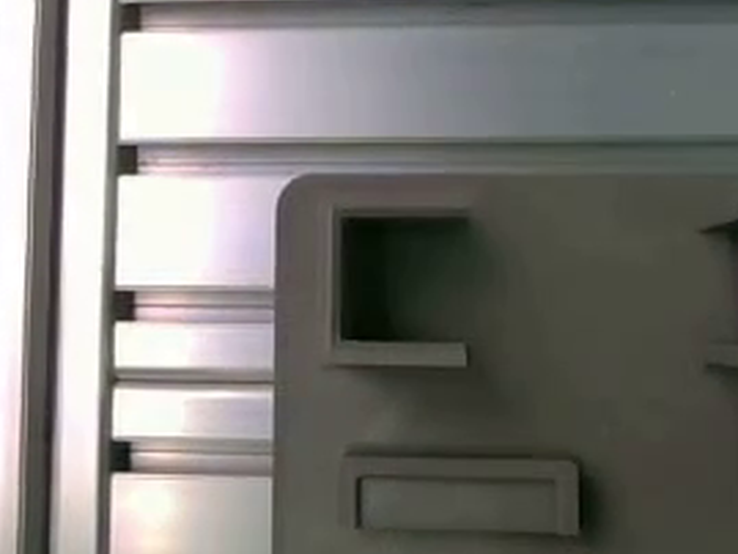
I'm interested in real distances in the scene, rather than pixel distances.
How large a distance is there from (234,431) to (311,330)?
3.5 cm

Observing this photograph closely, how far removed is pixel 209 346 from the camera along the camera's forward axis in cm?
28.7

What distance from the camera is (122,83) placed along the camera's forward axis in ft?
0.940

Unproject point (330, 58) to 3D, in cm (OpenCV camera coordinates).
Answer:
(-1.0, -5.8, 28.3)

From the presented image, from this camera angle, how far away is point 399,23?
0.286 meters

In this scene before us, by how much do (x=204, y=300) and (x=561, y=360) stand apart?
94 millimetres

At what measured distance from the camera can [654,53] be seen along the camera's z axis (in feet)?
0.938

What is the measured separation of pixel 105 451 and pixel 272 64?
0.364 feet

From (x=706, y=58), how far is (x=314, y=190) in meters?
0.109

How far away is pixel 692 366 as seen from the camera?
0.287 m

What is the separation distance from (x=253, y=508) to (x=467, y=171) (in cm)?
10.4

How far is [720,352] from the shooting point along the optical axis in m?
0.282

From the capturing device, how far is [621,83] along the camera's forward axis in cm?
28.5

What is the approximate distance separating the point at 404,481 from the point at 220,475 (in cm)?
4.8

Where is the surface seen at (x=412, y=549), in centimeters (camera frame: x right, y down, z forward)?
(1.1, 6.9, 28.5)

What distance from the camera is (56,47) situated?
0.953ft

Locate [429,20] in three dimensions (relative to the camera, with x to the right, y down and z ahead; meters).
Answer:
(0.016, -0.068, 0.285)

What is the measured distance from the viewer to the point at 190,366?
0.287 metres
